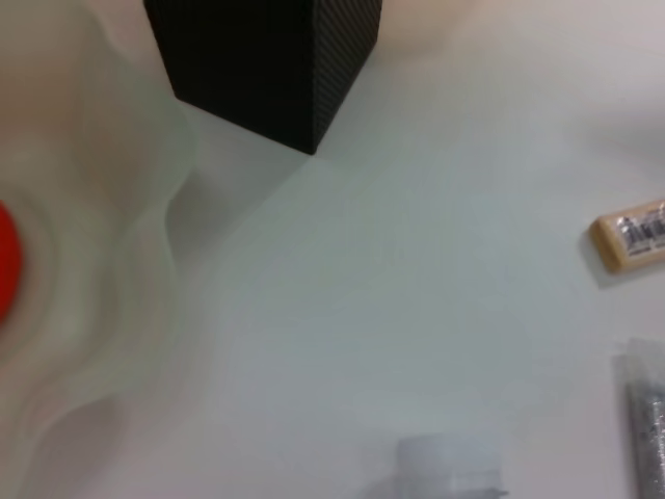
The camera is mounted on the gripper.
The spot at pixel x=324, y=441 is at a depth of 248 mm.
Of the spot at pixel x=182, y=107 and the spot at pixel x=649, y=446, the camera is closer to the spot at pixel x=649, y=446.
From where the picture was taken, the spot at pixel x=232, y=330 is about 266 mm away.
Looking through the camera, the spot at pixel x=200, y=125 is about 305 mm away.
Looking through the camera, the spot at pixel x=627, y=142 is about 302 mm away.
